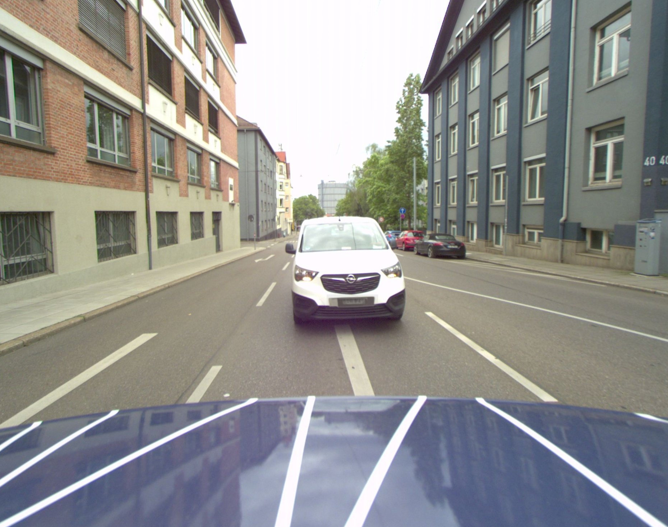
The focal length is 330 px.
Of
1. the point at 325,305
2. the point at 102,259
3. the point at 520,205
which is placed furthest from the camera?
the point at 520,205

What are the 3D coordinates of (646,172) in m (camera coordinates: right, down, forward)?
(9.59, -2.86, 10.62)

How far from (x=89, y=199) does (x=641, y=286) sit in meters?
15.6

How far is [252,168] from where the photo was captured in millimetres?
38372

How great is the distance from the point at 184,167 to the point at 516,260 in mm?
17110

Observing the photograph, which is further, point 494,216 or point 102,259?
point 494,216

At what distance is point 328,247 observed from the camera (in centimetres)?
714

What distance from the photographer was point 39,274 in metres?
7.68

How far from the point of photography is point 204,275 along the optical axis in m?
12.5

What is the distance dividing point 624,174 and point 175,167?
17.8m

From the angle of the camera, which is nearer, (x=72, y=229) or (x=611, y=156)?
(x=72, y=229)

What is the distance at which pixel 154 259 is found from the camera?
1287 cm

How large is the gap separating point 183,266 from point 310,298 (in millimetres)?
12141

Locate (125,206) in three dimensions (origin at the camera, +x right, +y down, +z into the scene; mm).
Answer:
(-7236, -1964, 10720)

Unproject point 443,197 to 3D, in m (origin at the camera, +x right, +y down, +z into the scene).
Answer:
(8.51, -5.29, 26.13)

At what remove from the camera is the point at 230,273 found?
13165mm

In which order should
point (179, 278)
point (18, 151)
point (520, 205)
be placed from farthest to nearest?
1. point (520, 205)
2. point (179, 278)
3. point (18, 151)

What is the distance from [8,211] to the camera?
643 cm

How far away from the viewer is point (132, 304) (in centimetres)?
752

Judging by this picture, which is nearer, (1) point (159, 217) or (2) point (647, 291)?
(2) point (647, 291)

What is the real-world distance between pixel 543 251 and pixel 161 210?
16.9 metres

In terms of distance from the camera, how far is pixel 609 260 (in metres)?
12.4

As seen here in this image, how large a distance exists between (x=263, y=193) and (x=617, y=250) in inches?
1441
